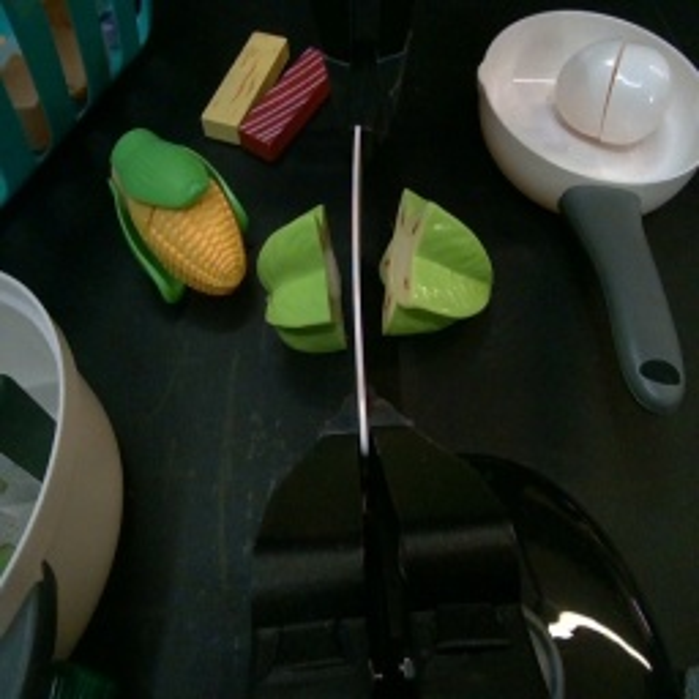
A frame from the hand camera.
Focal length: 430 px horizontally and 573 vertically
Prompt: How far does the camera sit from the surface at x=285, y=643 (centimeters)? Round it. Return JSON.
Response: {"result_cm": 7}

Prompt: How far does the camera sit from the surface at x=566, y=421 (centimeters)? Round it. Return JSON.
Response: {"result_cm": 18}

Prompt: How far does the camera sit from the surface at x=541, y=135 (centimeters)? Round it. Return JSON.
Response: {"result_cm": 25}

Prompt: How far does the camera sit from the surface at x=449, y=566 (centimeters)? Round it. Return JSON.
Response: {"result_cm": 7}

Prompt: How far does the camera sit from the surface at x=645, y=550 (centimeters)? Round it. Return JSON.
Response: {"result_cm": 16}

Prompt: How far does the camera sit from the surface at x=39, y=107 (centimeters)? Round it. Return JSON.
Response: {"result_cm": 23}

